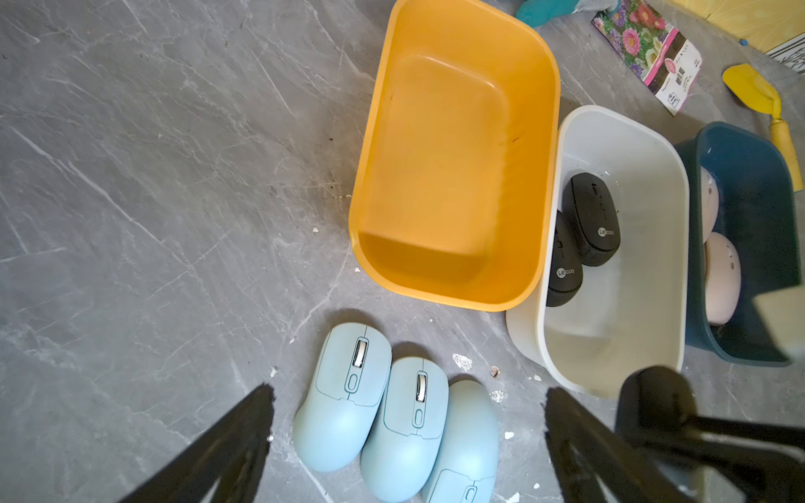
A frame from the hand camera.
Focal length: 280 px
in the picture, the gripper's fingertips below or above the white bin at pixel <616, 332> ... below
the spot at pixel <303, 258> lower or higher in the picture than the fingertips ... higher
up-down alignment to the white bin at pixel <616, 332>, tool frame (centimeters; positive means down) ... +13.9
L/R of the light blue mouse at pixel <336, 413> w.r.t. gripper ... left
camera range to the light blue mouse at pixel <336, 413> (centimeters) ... 20.5
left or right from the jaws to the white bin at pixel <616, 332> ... right
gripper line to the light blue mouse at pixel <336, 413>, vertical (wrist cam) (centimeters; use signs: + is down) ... +10.7
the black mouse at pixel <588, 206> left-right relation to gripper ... right
